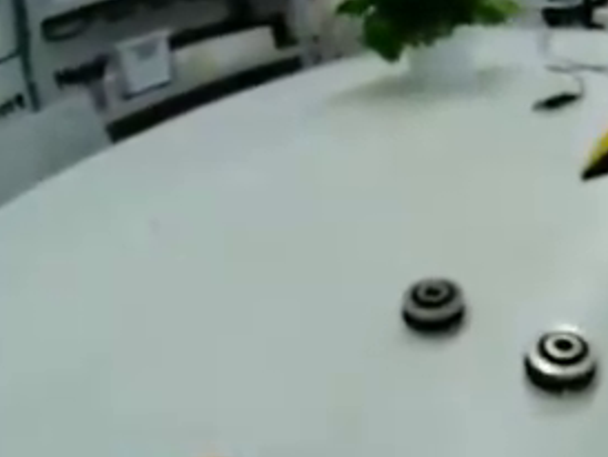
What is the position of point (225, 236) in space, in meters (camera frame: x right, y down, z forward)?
(-0.085, 0.008, 0.500)

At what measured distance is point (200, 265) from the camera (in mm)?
460

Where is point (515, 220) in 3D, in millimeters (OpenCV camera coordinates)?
(190, -8, 397)

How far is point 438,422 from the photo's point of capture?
23.5 centimetres

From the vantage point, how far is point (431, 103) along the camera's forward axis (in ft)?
2.667

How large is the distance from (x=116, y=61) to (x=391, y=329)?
7.669ft

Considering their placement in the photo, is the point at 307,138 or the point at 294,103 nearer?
the point at 307,138

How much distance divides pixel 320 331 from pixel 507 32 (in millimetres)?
1746

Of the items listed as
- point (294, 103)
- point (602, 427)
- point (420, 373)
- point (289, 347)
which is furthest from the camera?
point (294, 103)

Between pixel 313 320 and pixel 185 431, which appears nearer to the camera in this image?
pixel 185 431

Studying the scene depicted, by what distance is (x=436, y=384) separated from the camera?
0.259 meters

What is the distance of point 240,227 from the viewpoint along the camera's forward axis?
1.678ft

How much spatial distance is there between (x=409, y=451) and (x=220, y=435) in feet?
0.376

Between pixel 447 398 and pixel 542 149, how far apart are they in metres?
0.402

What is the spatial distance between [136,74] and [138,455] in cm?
233.3

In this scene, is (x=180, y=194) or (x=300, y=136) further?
(x=300, y=136)

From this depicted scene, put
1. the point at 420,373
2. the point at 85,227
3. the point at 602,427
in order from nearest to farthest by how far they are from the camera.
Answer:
the point at 602,427 < the point at 420,373 < the point at 85,227

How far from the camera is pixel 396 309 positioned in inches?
13.00

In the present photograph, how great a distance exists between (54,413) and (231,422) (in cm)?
16.2

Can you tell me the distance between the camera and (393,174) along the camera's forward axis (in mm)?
546

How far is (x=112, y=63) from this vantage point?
87.05 inches

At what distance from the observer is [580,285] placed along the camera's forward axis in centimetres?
29.8

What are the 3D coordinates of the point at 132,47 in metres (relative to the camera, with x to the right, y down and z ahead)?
(-0.928, -0.895, 2.193)
